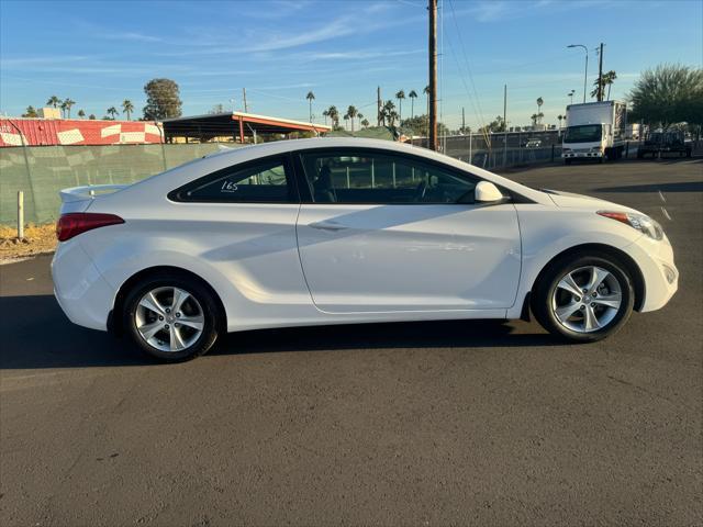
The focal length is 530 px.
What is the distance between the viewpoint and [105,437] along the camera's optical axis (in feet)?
10.3

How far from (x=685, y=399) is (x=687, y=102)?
62048 mm

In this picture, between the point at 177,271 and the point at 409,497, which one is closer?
the point at 409,497

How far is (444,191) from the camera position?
3.99 metres

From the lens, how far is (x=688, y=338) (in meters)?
4.24

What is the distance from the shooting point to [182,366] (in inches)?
160

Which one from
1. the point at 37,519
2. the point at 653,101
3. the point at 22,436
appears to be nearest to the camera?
the point at 37,519

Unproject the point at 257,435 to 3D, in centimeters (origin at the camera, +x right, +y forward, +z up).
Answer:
(-55, 309, -100)

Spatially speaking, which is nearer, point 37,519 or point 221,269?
point 37,519

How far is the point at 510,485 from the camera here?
8.40 ft

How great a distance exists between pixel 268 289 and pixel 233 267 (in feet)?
1.00

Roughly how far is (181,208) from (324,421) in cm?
187

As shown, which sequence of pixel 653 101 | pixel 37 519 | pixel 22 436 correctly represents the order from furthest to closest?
pixel 653 101 → pixel 22 436 → pixel 37 519

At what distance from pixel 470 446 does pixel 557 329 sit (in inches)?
62.4

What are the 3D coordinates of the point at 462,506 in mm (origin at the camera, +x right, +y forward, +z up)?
(510, 2434, -1113)

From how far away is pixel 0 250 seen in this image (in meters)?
9.58

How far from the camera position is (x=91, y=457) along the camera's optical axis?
295 centimetres

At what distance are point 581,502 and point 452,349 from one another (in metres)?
1.80

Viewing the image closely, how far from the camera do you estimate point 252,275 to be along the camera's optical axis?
13.0 feet

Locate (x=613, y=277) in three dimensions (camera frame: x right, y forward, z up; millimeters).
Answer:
(1975, 4012, -104)

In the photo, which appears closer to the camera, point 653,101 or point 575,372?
point 575,372

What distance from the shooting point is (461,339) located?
436 centimetres

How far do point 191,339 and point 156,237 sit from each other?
818 mm
